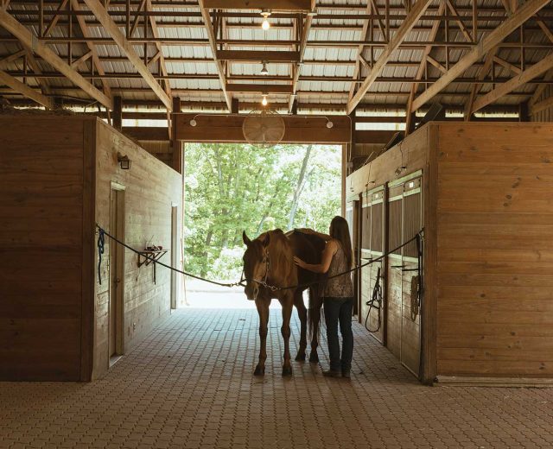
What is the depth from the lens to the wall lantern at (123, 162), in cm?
669.9
